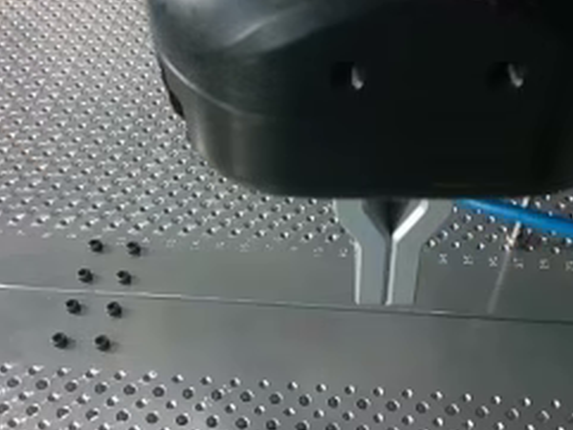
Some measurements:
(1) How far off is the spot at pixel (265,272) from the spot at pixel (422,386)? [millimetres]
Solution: 152 mm
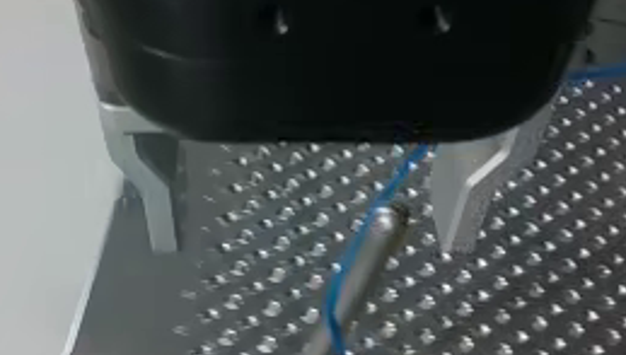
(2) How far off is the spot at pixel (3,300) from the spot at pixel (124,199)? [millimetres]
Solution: 82 mm
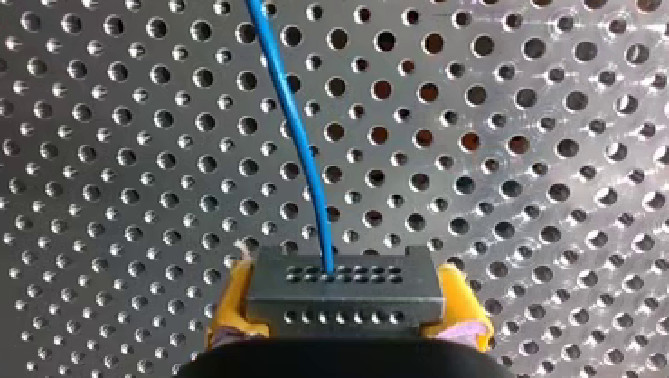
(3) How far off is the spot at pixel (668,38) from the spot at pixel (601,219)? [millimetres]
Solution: 78 mm
